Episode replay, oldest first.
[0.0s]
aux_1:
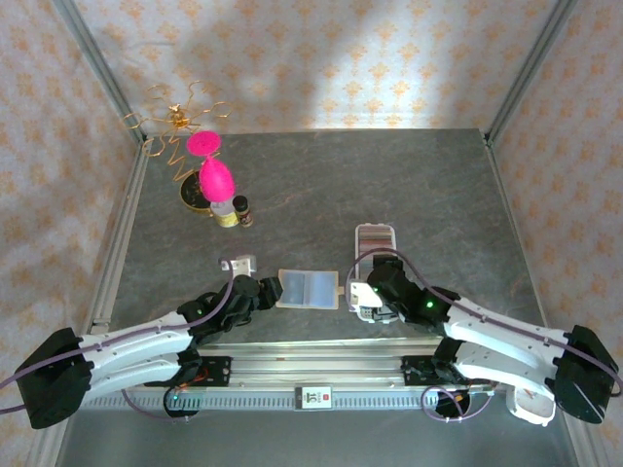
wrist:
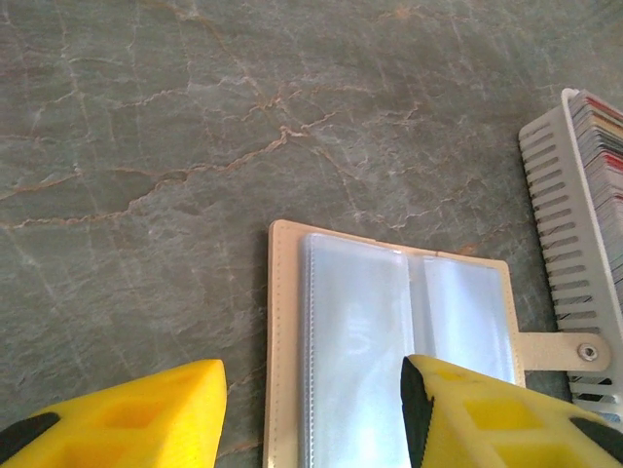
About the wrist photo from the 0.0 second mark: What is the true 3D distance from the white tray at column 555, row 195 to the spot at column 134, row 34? 10.6 inches
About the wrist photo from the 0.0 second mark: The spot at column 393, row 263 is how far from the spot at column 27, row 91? 6.2 inches
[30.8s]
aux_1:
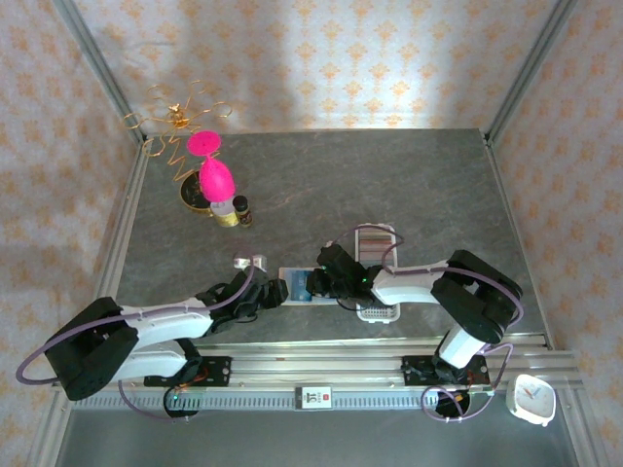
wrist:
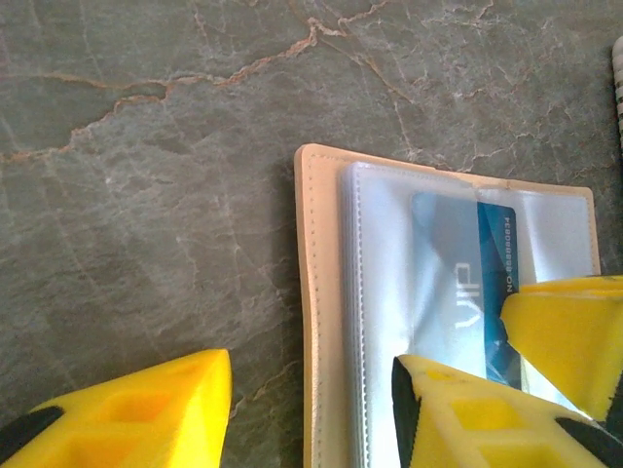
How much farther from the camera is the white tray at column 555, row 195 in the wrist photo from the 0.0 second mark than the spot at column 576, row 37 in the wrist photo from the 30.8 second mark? 2.0 inches
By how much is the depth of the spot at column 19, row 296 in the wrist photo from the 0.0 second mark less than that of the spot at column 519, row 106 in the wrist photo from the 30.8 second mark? 2.4 inches
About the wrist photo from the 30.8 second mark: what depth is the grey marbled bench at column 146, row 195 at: 3.6 inches
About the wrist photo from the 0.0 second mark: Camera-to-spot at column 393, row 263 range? 7.1 inches
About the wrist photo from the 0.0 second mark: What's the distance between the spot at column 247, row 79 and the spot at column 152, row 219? 3.3 inches
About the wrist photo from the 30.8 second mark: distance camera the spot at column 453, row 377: 3.0 inches
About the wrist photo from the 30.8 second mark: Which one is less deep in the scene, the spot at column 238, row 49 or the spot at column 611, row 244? the spot at column 238, row 49
